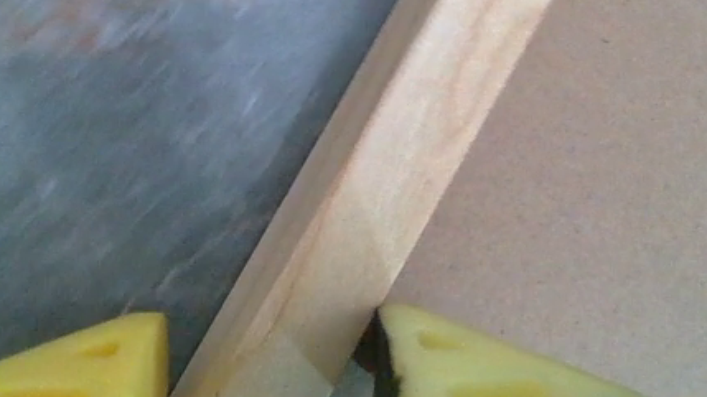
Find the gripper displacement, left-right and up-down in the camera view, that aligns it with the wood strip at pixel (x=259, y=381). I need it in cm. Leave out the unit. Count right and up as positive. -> -0.2, -0.2
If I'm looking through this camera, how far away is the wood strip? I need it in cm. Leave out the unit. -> 8.9
